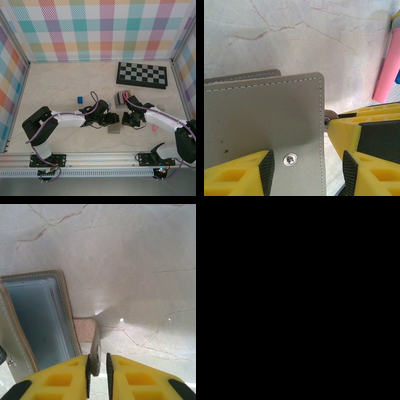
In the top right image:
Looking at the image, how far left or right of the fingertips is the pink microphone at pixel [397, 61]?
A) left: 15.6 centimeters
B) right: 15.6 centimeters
B)
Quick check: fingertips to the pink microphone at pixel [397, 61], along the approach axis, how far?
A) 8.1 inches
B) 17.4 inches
A)
